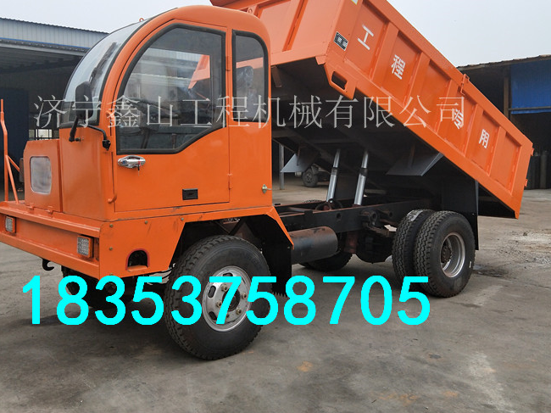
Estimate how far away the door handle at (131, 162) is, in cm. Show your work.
Opposite edges: (117, 161), (145, 161)
Physical size ≈ 16.3 cm
Size in the image = 145 − 117 = 28 px
Focal length ≈ 490 px
Depth = focal length × physical size ÷ size in the image = 490 × 16.3 ÷ 28 = 285.2 cm
